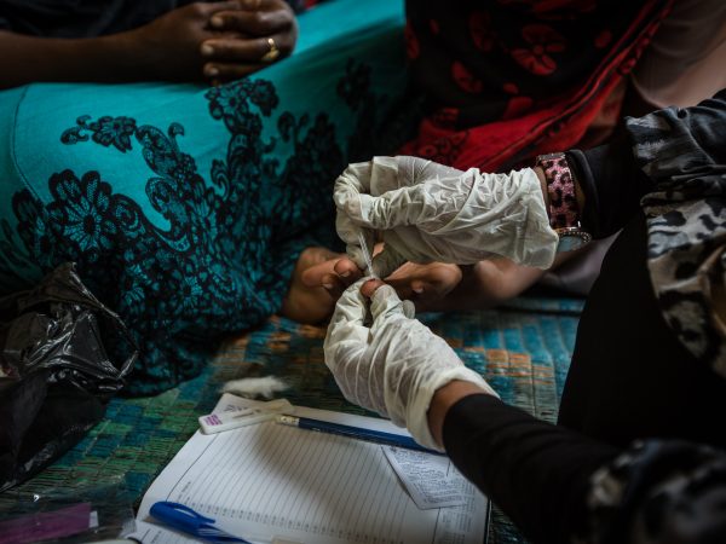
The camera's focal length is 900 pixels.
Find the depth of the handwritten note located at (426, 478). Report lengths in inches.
26.2 in
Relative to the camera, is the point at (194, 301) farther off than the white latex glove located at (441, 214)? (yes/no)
yes
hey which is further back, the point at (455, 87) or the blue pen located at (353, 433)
the point at (455, 87)
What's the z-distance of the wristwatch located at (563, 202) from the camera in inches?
26.7 in
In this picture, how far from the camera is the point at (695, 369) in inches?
20.7 in
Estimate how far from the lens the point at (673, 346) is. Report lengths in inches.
21.1 in
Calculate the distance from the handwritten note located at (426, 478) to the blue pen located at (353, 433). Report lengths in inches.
2.8 in
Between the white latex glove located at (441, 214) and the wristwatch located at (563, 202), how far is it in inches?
3.7 in
